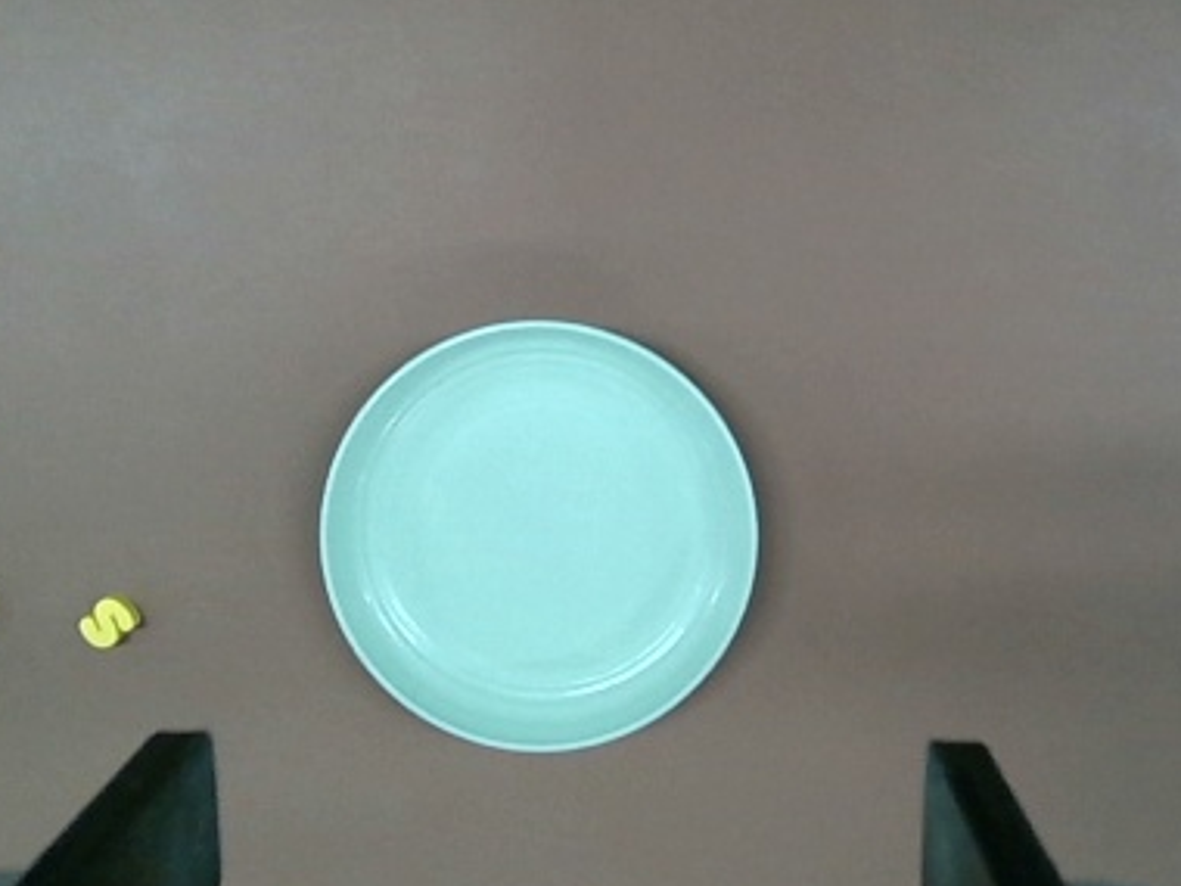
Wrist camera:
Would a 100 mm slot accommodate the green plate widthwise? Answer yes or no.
no
